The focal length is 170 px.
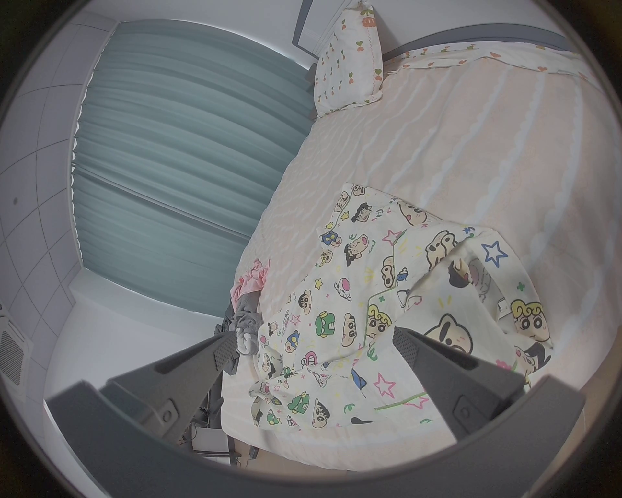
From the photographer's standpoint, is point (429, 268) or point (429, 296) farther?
point (429, 268)

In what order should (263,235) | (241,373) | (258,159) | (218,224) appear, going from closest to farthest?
(241,373)
(263,235)
(258,159)
(218,224)

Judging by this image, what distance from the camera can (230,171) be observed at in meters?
1.353

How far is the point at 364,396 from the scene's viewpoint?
0.152 metres

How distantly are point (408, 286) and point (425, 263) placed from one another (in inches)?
1.28

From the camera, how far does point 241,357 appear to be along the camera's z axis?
67.2 centimetres

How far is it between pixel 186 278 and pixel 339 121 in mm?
2341

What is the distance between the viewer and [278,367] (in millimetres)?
355

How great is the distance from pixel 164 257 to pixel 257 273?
176.6cm

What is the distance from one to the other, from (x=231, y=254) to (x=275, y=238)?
1.323 m

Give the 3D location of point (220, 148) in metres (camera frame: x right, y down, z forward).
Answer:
(-0.786, -0.877, 1.213)

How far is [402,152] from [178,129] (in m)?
1.727

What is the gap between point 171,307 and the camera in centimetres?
204.1

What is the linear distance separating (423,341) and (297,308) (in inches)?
13.36

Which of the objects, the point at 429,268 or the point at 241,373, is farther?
the point at 241,373

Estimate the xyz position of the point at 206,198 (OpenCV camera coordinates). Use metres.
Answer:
(-1.004, -0.494, 1.427)

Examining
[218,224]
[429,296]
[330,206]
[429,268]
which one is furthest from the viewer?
[218,224]

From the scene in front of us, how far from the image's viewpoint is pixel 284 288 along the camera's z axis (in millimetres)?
496

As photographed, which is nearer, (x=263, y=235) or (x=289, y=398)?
(x=289, y=398)

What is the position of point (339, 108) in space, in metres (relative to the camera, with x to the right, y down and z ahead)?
(0.137, -0.675, 0.650)

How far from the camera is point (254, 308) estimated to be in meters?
0.644

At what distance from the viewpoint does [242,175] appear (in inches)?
55.15

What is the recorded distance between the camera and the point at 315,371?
0.241 metres
